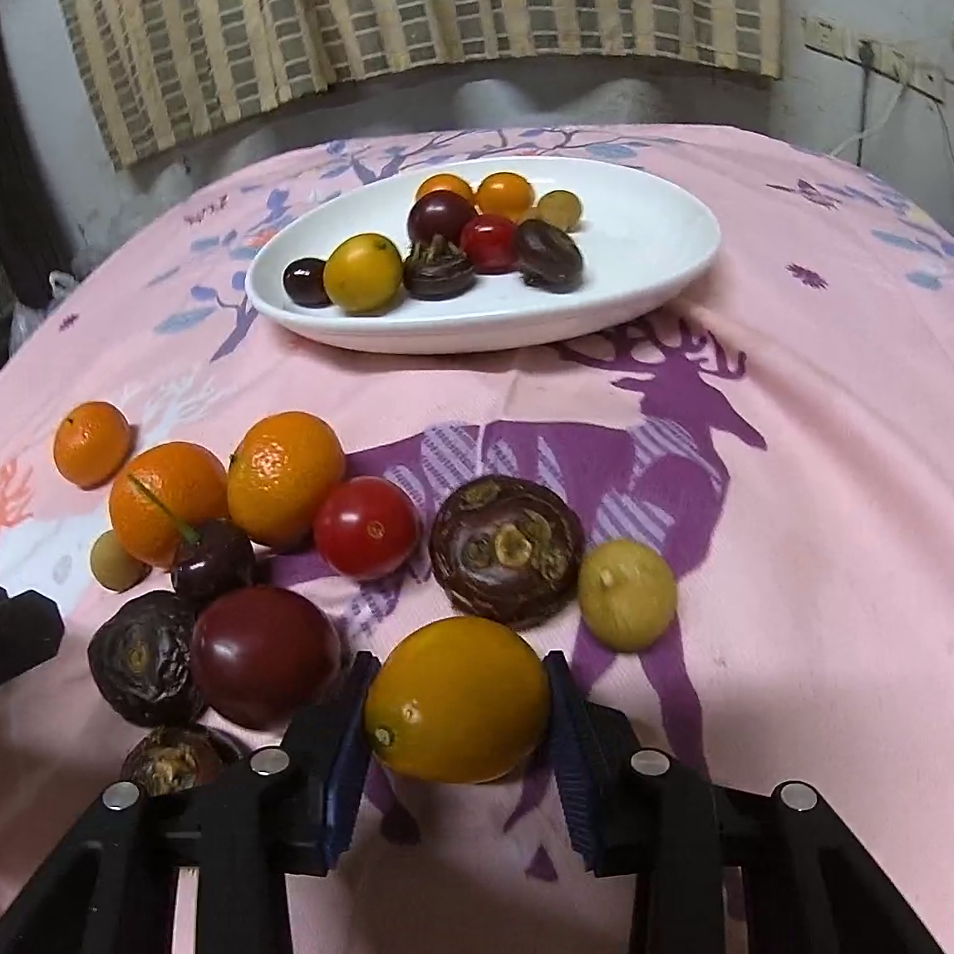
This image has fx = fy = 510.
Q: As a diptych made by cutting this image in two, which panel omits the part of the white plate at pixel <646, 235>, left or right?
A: left
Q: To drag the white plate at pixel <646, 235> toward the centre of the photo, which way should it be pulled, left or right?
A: left
